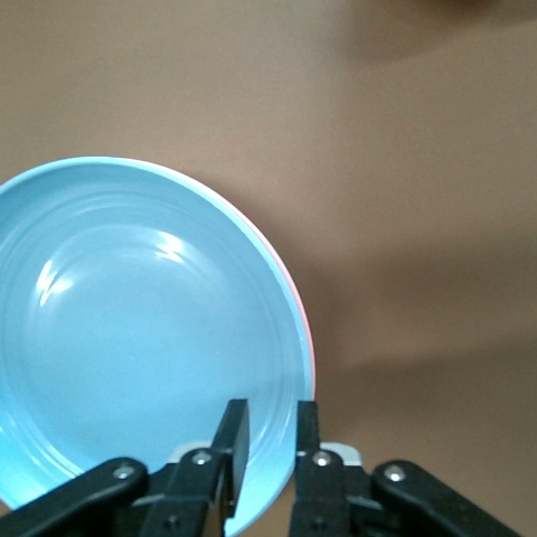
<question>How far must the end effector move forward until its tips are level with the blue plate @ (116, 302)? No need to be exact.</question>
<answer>Around 8cm.</answer>
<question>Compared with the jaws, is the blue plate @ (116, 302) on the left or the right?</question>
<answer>Left.</answer>
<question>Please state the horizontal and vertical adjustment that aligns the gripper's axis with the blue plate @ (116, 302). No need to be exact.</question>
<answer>Left: 9cm / up: 3cm.</answer>
